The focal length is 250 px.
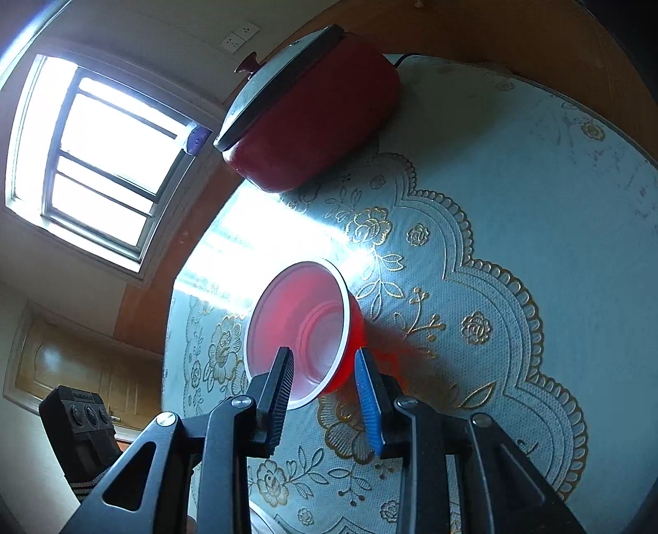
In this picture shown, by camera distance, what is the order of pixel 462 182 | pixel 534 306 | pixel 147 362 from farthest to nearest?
pixel 147 362, pixel 462 182, pixel 534 306

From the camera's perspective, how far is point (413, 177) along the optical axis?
8.84 inches

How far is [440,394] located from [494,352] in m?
0.045

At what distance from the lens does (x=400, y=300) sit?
19.2 centimetres

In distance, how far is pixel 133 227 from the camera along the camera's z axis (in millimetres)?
1353

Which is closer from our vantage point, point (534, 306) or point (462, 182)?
point (534, 306)

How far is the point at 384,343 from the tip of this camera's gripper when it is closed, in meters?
0.075

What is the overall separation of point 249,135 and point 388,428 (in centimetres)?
34.7

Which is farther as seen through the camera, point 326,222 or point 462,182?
point 326,222

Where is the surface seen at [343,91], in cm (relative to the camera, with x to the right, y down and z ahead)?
(2.4, -23.8, 24.2)

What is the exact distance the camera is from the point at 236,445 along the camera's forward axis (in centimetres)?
6.0

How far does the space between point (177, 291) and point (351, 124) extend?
0.750 meters

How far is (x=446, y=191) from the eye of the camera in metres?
0.192

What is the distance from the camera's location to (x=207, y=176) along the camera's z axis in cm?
114.5

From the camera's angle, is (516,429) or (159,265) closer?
(516,429)

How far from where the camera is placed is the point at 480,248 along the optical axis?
157 millimetres

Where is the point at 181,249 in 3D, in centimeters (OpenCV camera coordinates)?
(-93.2, -24.5, 146.2)

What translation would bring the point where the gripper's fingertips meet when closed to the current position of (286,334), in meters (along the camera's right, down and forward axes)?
(-0.037, 0.009, 0.103)

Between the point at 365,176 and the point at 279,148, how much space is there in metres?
0.123

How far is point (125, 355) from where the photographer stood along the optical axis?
6.748 ft

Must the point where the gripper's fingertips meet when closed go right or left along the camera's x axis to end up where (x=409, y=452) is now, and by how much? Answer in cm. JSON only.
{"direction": "right", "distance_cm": 2.4}

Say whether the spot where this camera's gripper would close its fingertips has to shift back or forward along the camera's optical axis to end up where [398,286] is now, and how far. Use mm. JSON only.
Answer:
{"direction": "forward", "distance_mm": 68}

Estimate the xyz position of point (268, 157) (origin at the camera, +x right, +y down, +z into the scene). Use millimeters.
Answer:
(-77, -179, 314)

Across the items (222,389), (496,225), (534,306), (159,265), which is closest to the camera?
(534,306)

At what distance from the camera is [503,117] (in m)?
0.162

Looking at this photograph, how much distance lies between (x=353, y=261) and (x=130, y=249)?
6.365 feet

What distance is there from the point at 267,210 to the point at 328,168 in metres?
0.148
